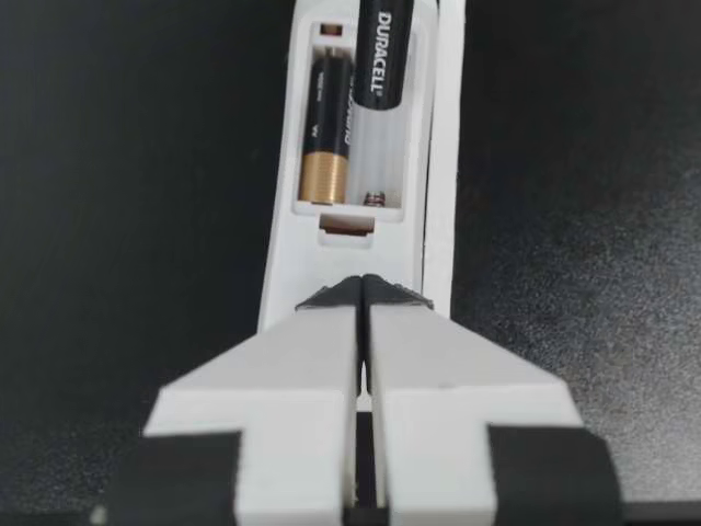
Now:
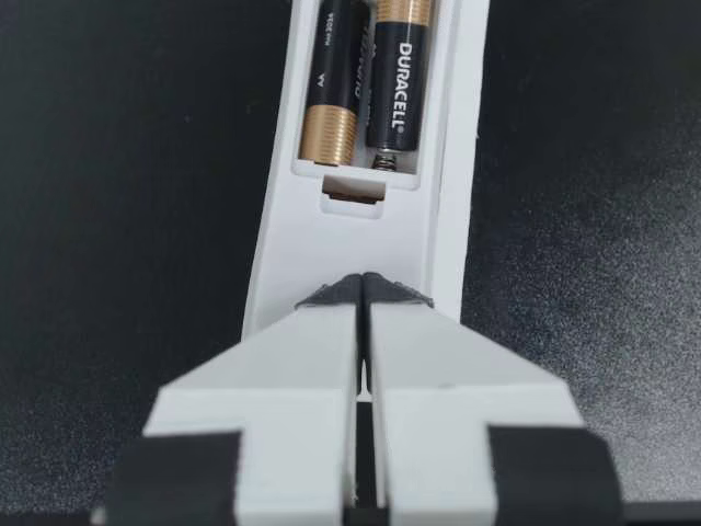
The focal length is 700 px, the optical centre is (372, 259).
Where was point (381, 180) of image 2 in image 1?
[371, 214]
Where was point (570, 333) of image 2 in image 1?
[548, 342]
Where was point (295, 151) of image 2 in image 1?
[294, 193]
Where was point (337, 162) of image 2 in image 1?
[332, 201]
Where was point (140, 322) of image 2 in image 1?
[167, 350]
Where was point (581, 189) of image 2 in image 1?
[552, 213]
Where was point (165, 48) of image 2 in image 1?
[181, 110]
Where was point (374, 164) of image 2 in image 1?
[364, 201]
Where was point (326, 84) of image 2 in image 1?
[320, 134]
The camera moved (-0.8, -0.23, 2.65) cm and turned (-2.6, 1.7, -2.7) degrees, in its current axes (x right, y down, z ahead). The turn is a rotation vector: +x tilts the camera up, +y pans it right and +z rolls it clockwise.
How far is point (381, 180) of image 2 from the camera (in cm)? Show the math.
Same point in image 1: (371, 214)
Lens distortion: small
Without the rotation = (371, 214) rotated by (2.6, -1.7, 2.7) degrees = (353, 181)
Shift in x = 353 − 381 = -28 px
Pixels from centre = 353 − 372 = -19 px
Depth = (focal length × move right − pixels from centre × move ahead) ÷ shift = (700 × (-0.8) − (-19) × 2.65) ÷ (-28) = (-560 − (-50.35)) ÷ (-28) = -509.65 ÷ (-28) = 18.2 cm
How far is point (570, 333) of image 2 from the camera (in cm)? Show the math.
Same point in image 1: (548, 342)
Lens distortion: small
Without the rotation = (548, 342) rotated by (2.6, -1.7, 2.7) degrees = (522, 317)
Shift in x = 522 − 570 = -48 px
Pixels from centre = 522 − 372 = 150 px
Depth = (focal length × move right − pixels from centre × move ahead) ÷ shift = (700 × (-0.8) − 150 × 2.65) ÷ (-48) = (-560 − 397.5) ÷ (-48) = -957.5 ÷ (-48) = 19.9 cm
